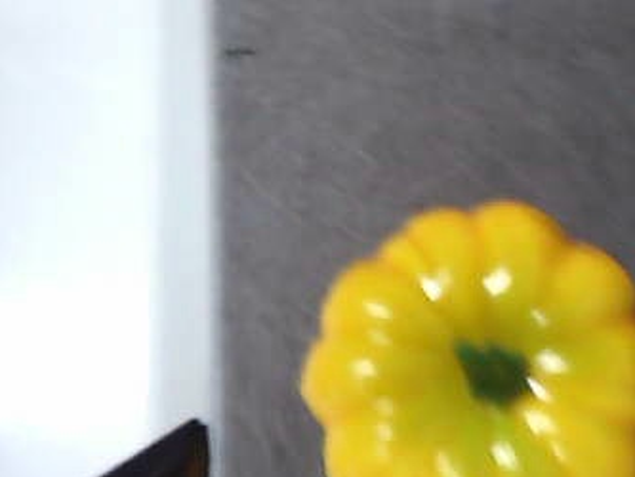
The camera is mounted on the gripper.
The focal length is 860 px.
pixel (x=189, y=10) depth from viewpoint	27.1 cm
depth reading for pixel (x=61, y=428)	23.6 cm
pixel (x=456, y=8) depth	25.8 cm
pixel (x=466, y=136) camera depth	24.5 cm
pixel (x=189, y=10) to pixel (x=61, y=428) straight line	12.7 cm
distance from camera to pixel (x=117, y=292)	24.6 cm
